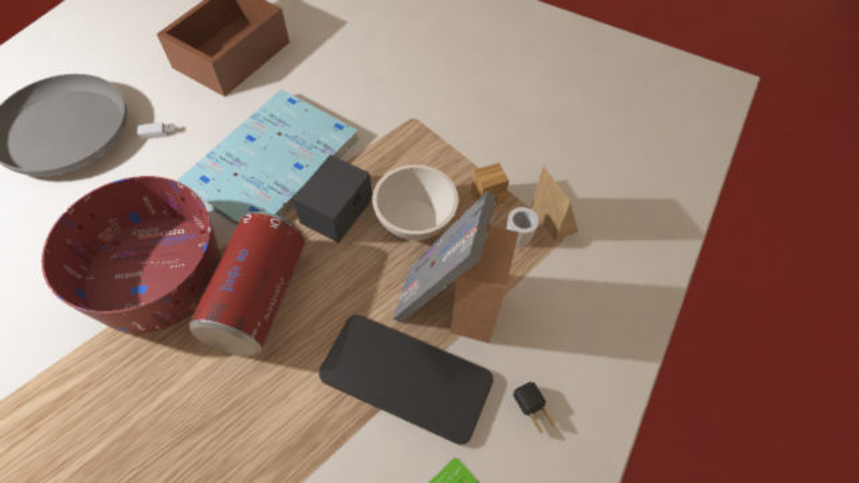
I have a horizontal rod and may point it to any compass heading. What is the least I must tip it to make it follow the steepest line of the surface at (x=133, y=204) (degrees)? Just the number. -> 82
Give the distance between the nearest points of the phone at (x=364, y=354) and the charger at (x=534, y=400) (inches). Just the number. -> 0.8
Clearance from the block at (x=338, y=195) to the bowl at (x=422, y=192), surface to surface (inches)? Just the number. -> 0.5
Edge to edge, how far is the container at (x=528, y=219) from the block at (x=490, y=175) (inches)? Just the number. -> 1.1
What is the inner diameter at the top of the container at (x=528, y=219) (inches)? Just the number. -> 0.9
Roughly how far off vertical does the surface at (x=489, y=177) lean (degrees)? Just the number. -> 89
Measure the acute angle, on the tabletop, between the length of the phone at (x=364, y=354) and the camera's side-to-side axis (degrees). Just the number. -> 24
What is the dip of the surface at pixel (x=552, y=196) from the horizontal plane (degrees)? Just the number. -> 90
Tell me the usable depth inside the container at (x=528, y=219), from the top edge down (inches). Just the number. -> 1.1
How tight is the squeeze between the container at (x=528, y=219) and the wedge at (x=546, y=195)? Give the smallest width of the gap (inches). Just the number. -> 0.6
